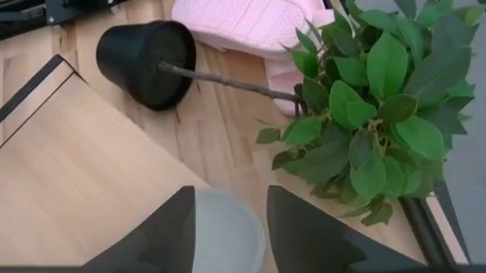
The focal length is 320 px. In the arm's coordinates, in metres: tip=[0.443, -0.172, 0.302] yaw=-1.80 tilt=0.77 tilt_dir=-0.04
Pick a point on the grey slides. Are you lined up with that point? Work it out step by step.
Grey slides: pixel (227, 243)
Spot straight below the gripper: (251, 237)
Error right in the picture ≈ -0.018 m
Error up in the picture ≈ -0.003 m
Picture right, in the arm's axes = (cos(yaw), sin(yaw)) = (cos(-1.80), sin(-1.80)) = (-0.227, -0.974)
Picture up, in the arm's axes = (-sin(yaw), cos(yaw)) = (0.974, -0.227)
Move = error right × picture right + error up × picture up = -0.018 × (-0.227, -0.974) + (-0.003) × (0.974, -0.227) = (0.001, 0.018) m
New position = tip + move = (0.443, -0.172) + (0.001, 0.018) = (0.444, -0.154) m
Length of the move = √(0.001² + 0.018²) = 0.018 m
Lined up (within 0.02 m)? 0.018 < 0.02, so yes
